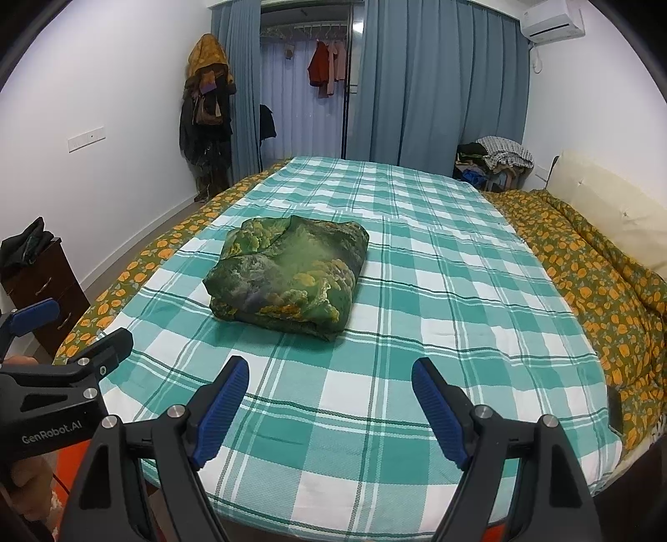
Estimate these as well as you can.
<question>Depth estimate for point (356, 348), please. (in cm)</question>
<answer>Roughly 44.2 cm from the viewpoint.</answer>
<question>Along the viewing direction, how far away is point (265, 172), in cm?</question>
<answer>134.2 cm or so.</answer>
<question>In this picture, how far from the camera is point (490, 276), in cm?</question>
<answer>66.7 cm.</answer>
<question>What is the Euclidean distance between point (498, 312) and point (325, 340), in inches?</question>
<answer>About 17.4 in apart.</answer>
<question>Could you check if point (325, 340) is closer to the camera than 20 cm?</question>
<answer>No</answer>
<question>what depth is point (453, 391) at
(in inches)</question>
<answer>Around 3.5 in.</answer>
